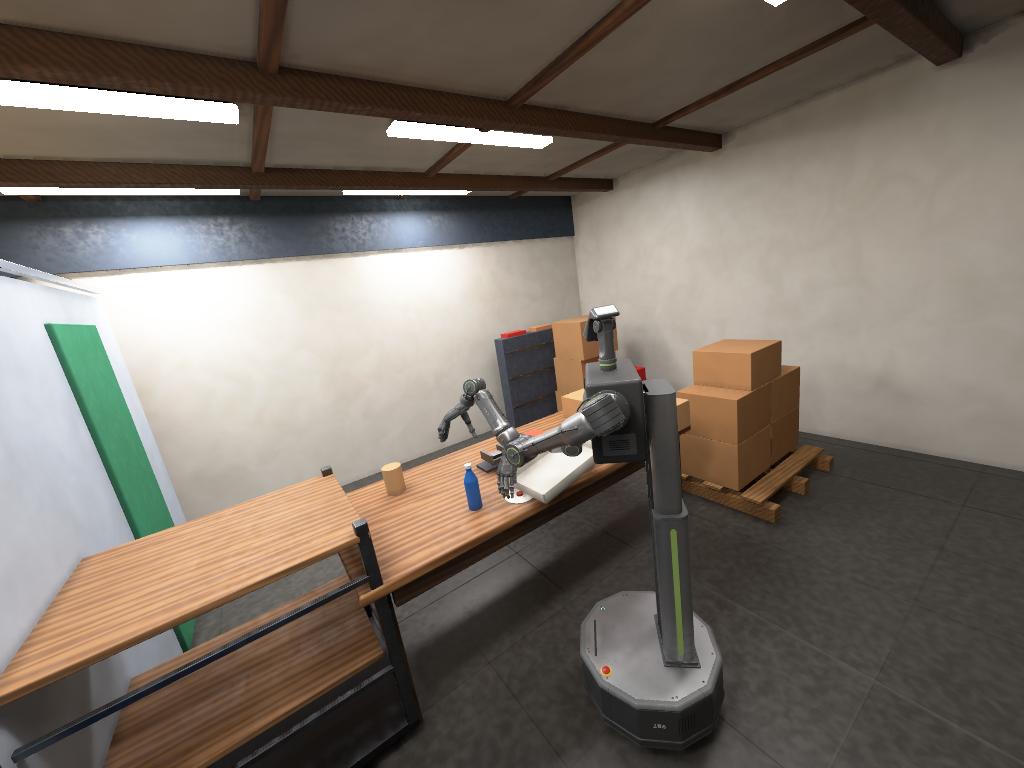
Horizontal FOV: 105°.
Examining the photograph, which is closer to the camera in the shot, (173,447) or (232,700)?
(232,700)

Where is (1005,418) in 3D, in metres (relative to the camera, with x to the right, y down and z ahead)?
(3.597, 0.251, 2.865)

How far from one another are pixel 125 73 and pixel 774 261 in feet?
15.29

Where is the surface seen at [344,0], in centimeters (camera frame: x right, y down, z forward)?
(-65.1, -149.0, 152.7)

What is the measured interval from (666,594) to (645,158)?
445.2cm

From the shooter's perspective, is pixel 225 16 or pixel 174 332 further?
pixel 174 332

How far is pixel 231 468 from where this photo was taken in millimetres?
3774

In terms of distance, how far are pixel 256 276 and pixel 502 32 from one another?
308.0 cm

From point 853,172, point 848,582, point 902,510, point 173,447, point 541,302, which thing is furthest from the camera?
point 541,302

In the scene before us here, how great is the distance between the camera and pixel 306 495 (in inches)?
74.16

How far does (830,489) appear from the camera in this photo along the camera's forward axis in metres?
2.99

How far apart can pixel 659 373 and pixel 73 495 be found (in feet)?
17.23

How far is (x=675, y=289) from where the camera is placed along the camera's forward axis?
15.503 ft

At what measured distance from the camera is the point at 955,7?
7.378ft

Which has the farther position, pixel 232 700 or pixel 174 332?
pixel 174 332

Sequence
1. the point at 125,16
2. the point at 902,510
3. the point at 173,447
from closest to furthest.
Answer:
the point at 125,16
the point at 902,510
the point at 173,447

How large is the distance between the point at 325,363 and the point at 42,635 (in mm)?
3142

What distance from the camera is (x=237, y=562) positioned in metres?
1.42

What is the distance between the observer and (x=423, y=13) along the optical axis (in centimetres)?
166.0

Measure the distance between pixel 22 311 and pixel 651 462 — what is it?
9.091 ft

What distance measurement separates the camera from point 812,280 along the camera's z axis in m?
3.60

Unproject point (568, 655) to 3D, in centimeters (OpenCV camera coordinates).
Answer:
(28.6, 137.4, 199.0)

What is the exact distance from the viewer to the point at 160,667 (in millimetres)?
1740
